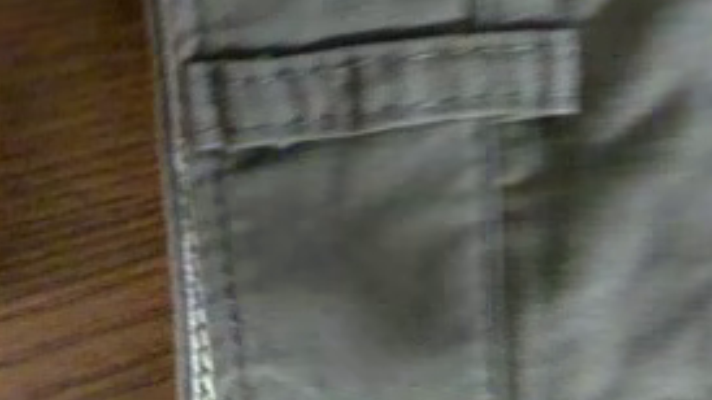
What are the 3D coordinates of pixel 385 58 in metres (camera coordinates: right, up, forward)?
(0.004, 0.017, 0.104)

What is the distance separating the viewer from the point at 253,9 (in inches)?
3.86

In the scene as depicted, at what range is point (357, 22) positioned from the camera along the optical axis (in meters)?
0.102

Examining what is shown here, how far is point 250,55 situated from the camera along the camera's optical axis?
0.099 meters

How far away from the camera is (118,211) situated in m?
0.128

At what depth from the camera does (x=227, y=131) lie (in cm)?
10.0

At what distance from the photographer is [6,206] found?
0.121m

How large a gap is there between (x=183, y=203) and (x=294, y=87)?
20 millimetres

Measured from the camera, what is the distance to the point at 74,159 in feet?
0.404

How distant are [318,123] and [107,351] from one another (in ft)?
0.184

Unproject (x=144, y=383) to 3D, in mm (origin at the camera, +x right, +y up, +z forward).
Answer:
(-34, -30, 135)

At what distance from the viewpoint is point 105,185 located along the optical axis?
12.6 cm

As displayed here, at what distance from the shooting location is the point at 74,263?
0.415 feet

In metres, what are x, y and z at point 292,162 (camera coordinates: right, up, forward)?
(-0.008, 0.005, 0.104)
